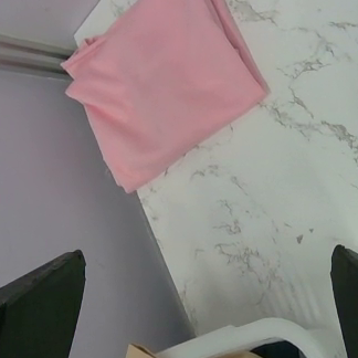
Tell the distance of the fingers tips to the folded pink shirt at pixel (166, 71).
34.3 cm
